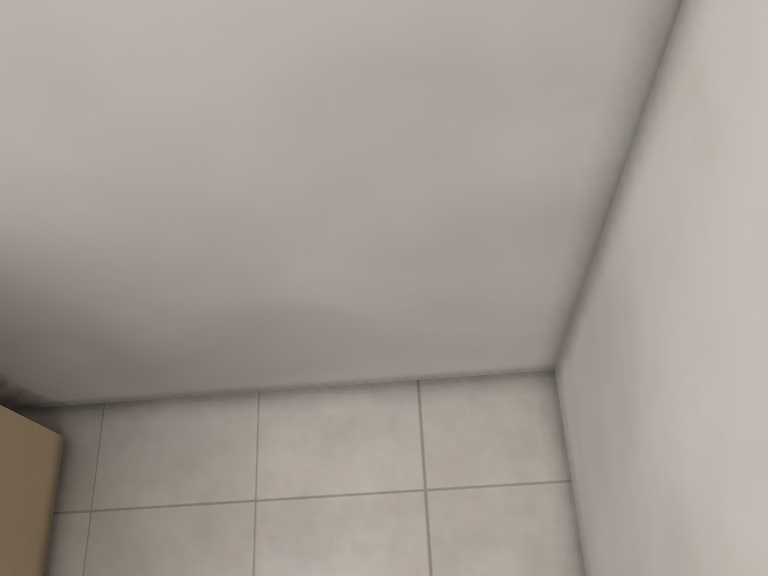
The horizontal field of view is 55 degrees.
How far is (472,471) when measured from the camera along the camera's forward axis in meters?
1.279

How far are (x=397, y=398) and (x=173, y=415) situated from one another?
0.422 meters

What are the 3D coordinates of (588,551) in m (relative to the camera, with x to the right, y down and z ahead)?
(0.320, 0.413, 1.148)

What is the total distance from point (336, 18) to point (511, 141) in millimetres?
229

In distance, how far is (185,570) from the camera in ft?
4.116

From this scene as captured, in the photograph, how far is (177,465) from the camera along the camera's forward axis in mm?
1334

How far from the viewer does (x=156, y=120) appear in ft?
2.166

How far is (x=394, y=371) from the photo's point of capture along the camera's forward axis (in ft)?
4.294

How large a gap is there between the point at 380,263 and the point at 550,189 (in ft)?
0.795

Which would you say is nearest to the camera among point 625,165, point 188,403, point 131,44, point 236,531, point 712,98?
point 712,98

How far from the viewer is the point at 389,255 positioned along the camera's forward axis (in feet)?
2.992

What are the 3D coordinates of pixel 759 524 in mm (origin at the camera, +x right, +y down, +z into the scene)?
(255, 161, 498)

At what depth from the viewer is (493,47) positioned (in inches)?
23.48

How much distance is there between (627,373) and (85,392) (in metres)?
0.973

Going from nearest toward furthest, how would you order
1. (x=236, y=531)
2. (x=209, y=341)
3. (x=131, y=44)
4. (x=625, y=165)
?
(x=131, y=44), (x=625, y=165), (x=209, y=341), (x=236, y=531)

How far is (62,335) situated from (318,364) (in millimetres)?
407

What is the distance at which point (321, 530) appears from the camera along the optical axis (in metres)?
1.261

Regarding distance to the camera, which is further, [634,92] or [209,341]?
[209,341]

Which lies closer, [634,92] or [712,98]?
[712,98]

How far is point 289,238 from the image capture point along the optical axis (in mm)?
863

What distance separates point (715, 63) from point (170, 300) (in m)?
0.738

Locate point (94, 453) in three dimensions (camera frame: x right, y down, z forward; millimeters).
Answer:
(-537, 307, 1359)

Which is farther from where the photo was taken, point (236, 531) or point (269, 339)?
point (236, 531)
